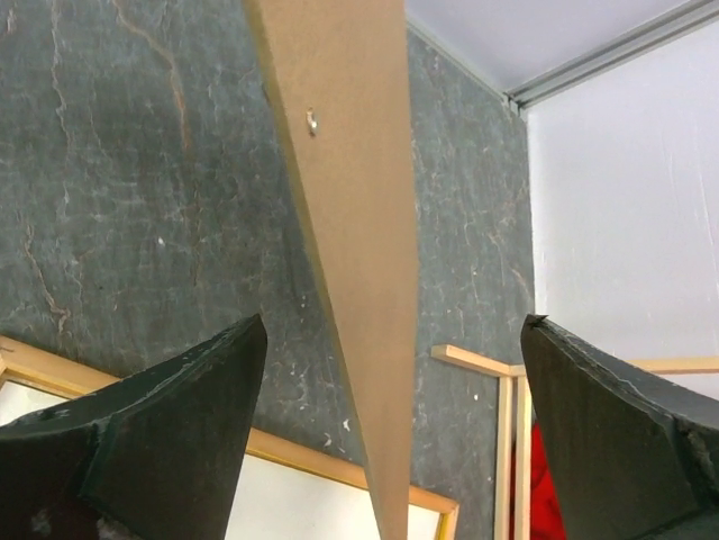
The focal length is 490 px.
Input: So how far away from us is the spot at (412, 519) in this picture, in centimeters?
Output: 47.3cm
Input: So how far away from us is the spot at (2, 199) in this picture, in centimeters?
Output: 31.8cm
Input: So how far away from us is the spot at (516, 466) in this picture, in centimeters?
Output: 56.4cm
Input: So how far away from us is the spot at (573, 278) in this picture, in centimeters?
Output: 70.8cm
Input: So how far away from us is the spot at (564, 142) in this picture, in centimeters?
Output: 77.5cm
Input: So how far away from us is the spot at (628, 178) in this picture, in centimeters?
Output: 67.9cm
